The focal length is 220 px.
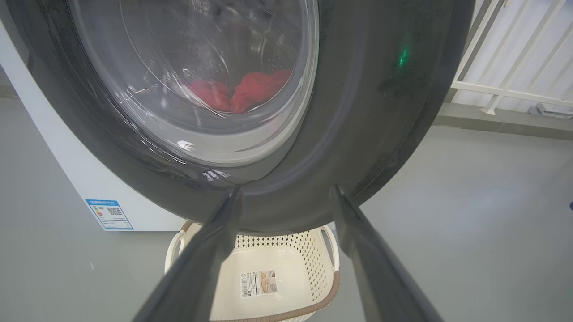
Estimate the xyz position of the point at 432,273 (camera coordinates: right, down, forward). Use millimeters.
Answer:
(356, 284, 519)

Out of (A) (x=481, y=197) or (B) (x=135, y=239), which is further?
(A) (x=481, y=197)

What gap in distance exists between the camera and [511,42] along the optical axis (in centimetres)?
105.8

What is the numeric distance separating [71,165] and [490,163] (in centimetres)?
142.4

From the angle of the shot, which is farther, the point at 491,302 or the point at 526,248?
the point at 526,248

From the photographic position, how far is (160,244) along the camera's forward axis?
20.36 inches

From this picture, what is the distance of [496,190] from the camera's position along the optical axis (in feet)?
2.643

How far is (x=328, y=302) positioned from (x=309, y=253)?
0.497ft

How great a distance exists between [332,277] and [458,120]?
51.00 inches

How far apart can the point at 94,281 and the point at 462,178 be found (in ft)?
3.888

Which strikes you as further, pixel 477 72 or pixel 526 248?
pixel 477 72

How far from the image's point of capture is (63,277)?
1.423ft

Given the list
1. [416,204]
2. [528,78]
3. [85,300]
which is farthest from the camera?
[528,78]

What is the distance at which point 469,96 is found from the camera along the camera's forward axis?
127.2cm

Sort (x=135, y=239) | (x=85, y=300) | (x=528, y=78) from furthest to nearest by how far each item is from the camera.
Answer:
(x=528, y=78) > (x=135, y=239) > (x=85, y=300)

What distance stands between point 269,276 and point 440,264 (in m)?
0.430

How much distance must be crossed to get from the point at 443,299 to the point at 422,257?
100 millimetres

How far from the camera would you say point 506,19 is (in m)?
1.001

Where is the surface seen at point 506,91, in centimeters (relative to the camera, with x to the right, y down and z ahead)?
(125.3, -37.3, 118.5)

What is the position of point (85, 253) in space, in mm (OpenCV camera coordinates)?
(-456, 220, 480)

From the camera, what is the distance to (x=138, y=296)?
1.394ft

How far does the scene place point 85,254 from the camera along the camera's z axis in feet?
1.571

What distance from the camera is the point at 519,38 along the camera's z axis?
104.1 cm
